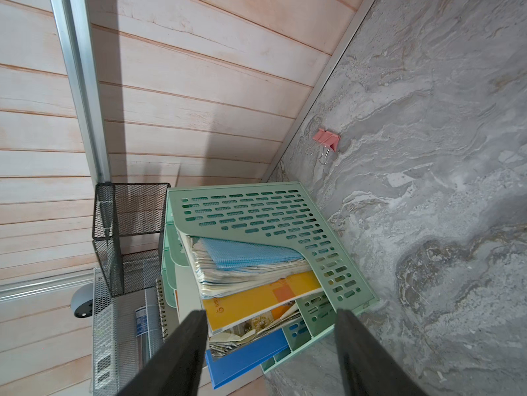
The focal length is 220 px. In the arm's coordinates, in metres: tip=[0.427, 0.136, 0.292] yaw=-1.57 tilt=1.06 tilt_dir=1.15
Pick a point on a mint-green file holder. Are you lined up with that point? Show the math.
Mint-green file holder: pixel (259, 213)
Where the gripper would land if it went straight down: (491, 233)
Error right in the picture ≈ -0.257 m
Error up in the picture ≈ -0.006 m (measured parallel to the ground, though from here the point appears above the landing spot)
Picture right, in the arm's axes = (cos(yaw), sin(yaw)) = (cos(-1.57), sin(-1.57)) = (0.001, -1.000)
Picture up, in the arm's axes = (-sin(yaw), cos(yaw)) = (1.000, 0.001)
Move = error right × picture right + error up × picture up = -0.257 × (0.001, -1.000) + (-0.006) × (1.000, 0.001) = (-0.006, 0.257) m
New position = tip + move = (0.427, 0.136) + (-0.006, 0.257) = (0.421, 0.393) m
Length of the move = √((-0.006)² + 0.257²) = 0.257 m
Lined up (within 0.02 m)? 0.257 ≥ 0.02, so no
